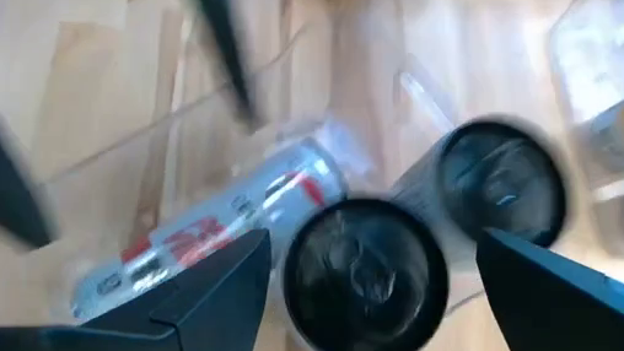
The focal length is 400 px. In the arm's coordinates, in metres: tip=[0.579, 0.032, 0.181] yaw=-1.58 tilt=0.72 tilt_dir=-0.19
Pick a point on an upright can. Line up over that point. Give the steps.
Upright can: pixel (364, 276)
Going straight down, the gripper lands at: (363, 255)
Gap right in the picture ≈ 0.000 m
Gap up in the picture ≈ -0.007 m
Picture right, in the arm's axes = (cos(yaw), sin(yaw)) = (cos(-1.58), sin(-1.58)) = (-0.009, -1.000)
Picture up, in the arm's axes = (-sin(yaw), cos(yaw)) = (1.000, -0.009)
Move = gap right × picture right + gap up × picture up = 0.000 × (-0.009, -1.000) + (-0.007) × (1.000, -0.009) = (-0.007, 0.000) m
Goal = tip + move = (0.579, 0.032) + (-0.007, 0.000) = (0.572, 0.032) m
Distance to move = √((-0.007)² + 0.000²) = 0.007 m
Lined up already (within 0.02 m)? 0.007 < 0.02, so yes
